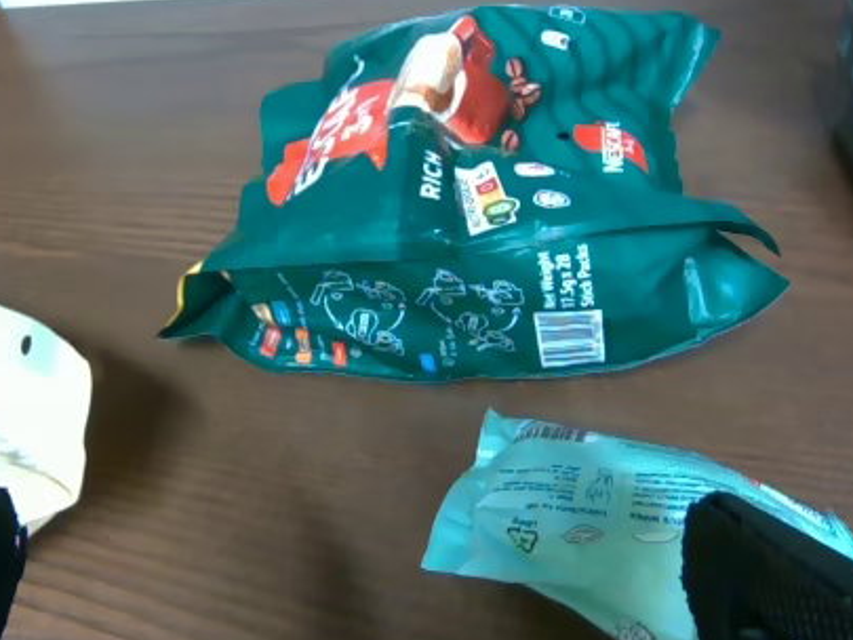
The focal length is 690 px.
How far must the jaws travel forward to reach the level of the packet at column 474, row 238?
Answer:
5.7 in.
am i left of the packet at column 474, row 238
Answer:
Yes.
